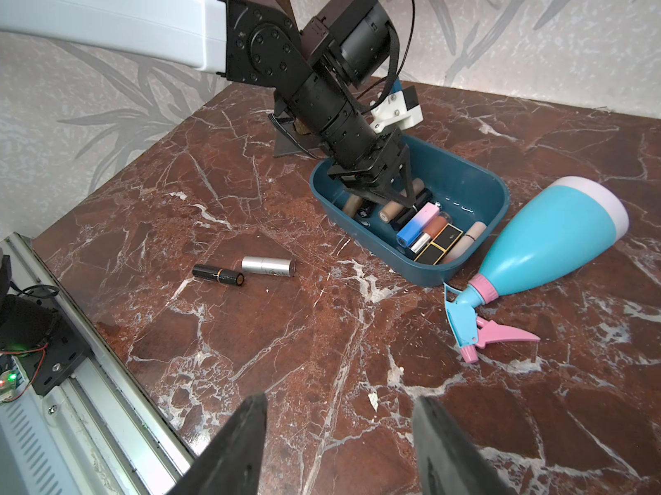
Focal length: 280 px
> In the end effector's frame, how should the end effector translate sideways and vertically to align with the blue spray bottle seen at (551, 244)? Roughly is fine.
Move 21cm to the right and 3cm down.
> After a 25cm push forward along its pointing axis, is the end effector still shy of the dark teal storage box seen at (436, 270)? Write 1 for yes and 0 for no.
0
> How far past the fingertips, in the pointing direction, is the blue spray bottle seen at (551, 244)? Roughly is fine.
19cm in the pointing direction.
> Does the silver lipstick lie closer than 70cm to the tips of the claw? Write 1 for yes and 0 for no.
1
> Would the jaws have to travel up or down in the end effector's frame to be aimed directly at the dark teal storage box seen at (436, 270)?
Move down.
